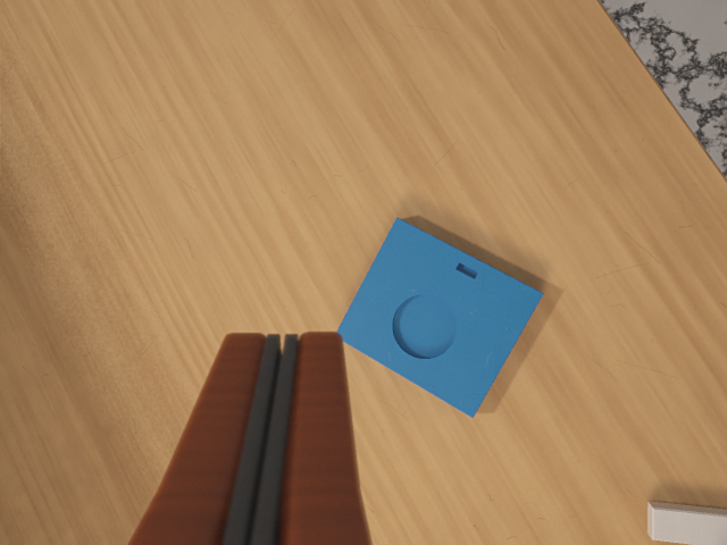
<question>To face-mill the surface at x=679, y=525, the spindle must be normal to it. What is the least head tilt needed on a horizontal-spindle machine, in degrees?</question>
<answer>Approx. 90°</answer>
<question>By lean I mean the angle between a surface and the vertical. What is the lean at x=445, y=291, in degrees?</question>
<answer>Approx. 90°</answer>
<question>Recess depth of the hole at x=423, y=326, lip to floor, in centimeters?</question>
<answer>Approx. 0.4 cm</answer>
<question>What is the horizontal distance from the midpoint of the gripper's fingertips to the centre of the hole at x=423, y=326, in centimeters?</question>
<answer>Approx. 1.4 cm</answer>
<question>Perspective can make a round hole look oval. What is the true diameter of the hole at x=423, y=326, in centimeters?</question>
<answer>Approx. 3.8 cm</answer>
